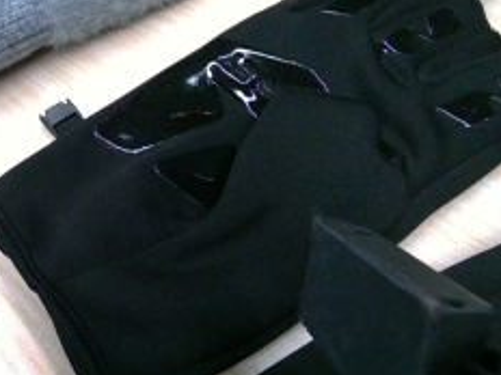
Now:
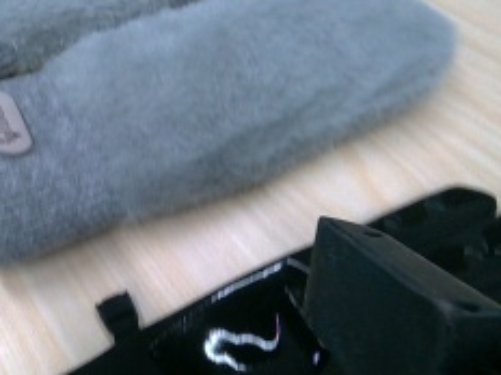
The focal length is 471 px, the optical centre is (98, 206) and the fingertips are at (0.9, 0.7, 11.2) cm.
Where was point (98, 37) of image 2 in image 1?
out of view
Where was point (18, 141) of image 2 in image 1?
out of view
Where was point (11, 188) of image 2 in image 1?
out of view
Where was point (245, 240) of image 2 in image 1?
[177, 44]
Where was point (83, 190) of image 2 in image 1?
[6, 1]
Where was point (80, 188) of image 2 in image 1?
[4, 0]
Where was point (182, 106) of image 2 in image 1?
out of view
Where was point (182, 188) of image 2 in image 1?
out of view
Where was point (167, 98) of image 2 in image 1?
out of view
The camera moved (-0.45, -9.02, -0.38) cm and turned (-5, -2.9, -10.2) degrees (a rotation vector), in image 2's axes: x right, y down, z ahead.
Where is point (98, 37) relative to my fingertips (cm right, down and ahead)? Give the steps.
Match in image 1: out of view, so can't triangulate
Estimated depth: about 20.6 cm
Right of the camera = (x - centre x) * depth / focal length = (98 - 98) * 20.6 / 471 = 0.0 cm
Down from the camera = (y - centre y) * depth / focal length = (37 - 206) * 20.6 / 471 = -7.4 cm
From the fingertips = (right, down, depth) - fingertips = (0.0, -7.4, 20.6) - (0.9, 0.7, 11.2) = (-0.9, -8.1, 9.4) cm
Between the fingers? no
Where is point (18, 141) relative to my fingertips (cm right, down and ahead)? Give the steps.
Match in image 1: out of view, so can't triangulate
Estimated depth: about 17.7 cm
Right of the camera = (x - centre x) * depth / focal length = (18 - 98) * 17.7 / 471 = -3.0 cm
Down from the camera = (y - centre y) * depth / focal length = (141 - 206) * 17.7 / 471 = -2.4 cm
From the fingertips = (right, down, depth) - fingertips = (-3.0, -2.4, 17.7) - (0.9, 0.7, 11.2) = (-3.9, -3.1, 6.5) cm
Between the fingers? no
